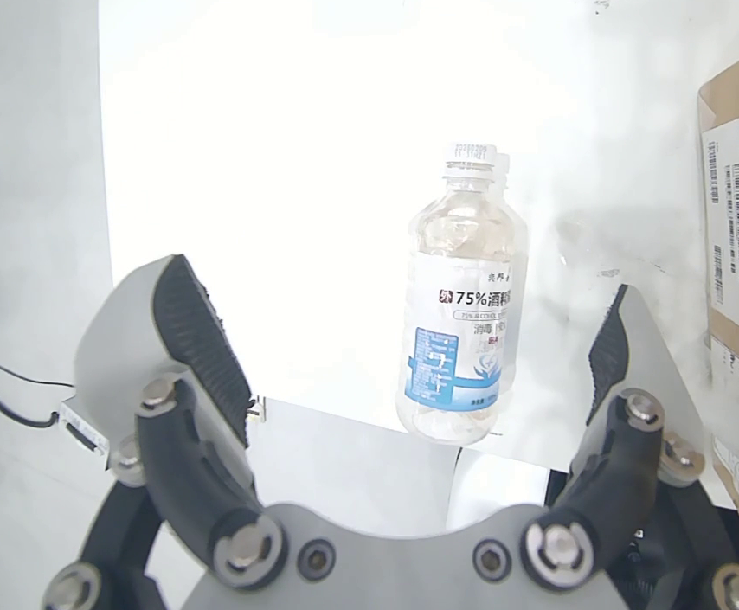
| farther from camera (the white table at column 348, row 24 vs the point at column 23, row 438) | The point at column 23, row 438 |
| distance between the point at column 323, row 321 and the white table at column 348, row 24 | 0.218 metres |
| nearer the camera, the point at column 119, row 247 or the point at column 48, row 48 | The point at column 119, row 247 |
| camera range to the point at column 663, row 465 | 0.082 metres |
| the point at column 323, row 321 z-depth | 0.337 metres |
